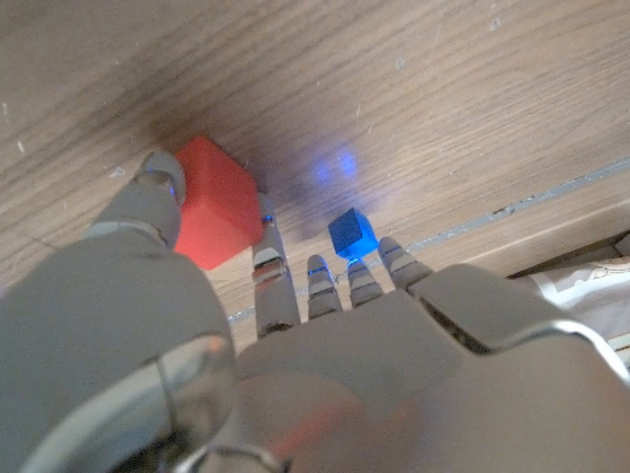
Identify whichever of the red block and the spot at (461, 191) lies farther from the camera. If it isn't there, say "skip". The spot at (461, 191).
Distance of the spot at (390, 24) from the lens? About 12.2cm.
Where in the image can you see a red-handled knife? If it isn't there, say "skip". skip
